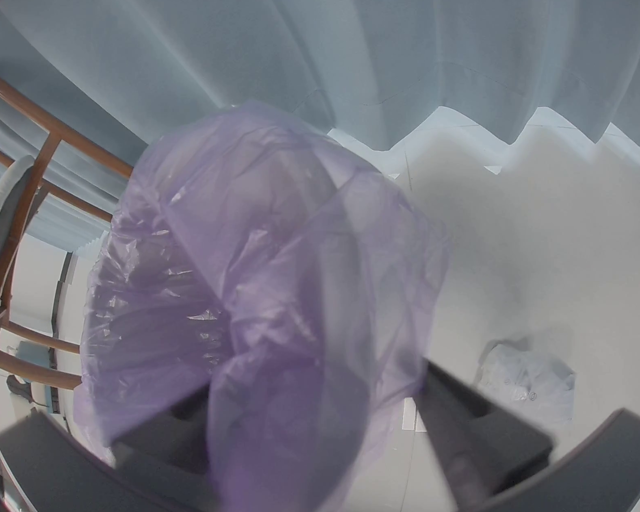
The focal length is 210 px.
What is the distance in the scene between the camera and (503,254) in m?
0.208

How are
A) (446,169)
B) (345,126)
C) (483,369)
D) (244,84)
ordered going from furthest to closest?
(345,126) > (446,169) > (244,84) > (483,369)

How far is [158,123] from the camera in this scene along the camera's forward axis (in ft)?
0.923

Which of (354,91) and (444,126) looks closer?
(354,91)

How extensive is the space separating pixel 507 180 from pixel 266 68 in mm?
373

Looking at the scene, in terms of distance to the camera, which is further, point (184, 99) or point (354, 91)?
point (184, 99)

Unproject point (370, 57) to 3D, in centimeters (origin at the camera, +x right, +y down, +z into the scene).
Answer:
(5.2, -21.6, 16.9)

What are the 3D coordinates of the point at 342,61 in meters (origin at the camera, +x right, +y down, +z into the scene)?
(0.024, -0.242, 0.200)

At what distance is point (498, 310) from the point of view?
0.194m

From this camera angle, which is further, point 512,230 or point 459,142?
point 459,142

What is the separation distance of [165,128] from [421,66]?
1.404ft

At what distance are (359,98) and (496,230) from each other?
25.5 cm

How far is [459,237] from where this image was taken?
241 mm

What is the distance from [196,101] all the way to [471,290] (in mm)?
532

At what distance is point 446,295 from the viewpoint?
229mm

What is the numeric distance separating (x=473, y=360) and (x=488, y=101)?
0.357m

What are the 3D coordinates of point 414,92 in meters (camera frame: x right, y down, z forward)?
(0.122, -0.216, 0.214)

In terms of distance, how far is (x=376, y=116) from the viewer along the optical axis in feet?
0.800

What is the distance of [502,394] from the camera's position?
0.144 metres

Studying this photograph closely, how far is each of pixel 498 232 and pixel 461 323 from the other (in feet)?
0.422

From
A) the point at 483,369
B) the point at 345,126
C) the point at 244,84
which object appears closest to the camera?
the point at 483,369

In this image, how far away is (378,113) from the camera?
0.783 ft

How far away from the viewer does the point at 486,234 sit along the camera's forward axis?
0.225m
